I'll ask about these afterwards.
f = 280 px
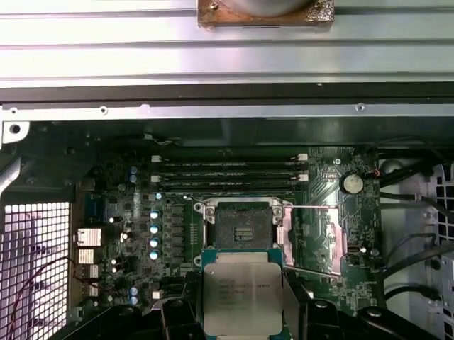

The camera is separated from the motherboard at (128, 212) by 12 inches.
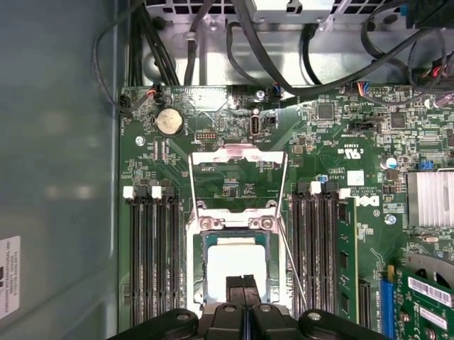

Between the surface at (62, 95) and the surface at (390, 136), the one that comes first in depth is the surface at (62, 95).
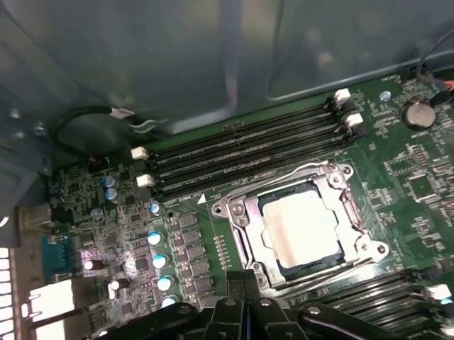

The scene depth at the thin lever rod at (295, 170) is 8 inches.
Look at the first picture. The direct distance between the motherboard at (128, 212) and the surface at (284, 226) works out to 6 inches.
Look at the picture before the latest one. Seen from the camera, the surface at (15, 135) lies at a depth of 4 inches.
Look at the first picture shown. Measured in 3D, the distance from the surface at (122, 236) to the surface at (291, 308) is 8 inches.
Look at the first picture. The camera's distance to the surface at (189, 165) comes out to 12 inches.
